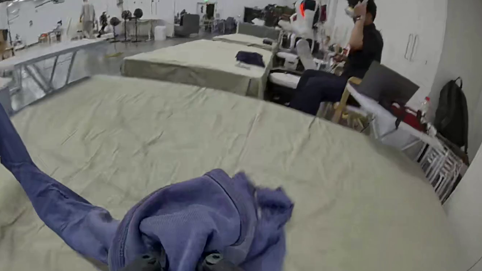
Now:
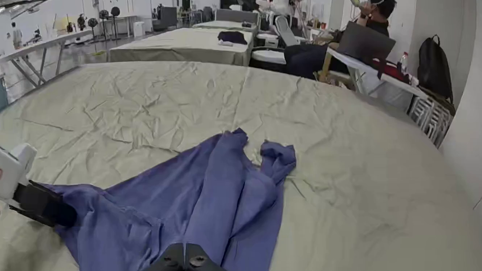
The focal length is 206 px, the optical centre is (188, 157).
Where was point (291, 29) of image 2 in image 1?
[312, 53]
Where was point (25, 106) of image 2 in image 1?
[26, 121]
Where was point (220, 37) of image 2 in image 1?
[238, 57]
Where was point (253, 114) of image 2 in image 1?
[257, 166]
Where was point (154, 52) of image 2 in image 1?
[169, 68]
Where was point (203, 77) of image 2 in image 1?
[211, 111]
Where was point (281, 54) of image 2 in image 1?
[298, 79]
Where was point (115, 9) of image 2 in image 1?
[139, 11]
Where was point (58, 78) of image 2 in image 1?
[66, 89]
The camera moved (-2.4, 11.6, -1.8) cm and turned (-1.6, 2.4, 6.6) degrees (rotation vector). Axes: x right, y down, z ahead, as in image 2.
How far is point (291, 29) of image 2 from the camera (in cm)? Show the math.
Same point in image 1: (312, 53)
Lens distortion: too large to triangulate
Estimated depth ~ 183.9 cm
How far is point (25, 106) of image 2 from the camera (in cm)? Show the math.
Same point in image 1: (26, 121)
Lens distortion: too large to triangulate
Estimated depth ~ 67.5 cm
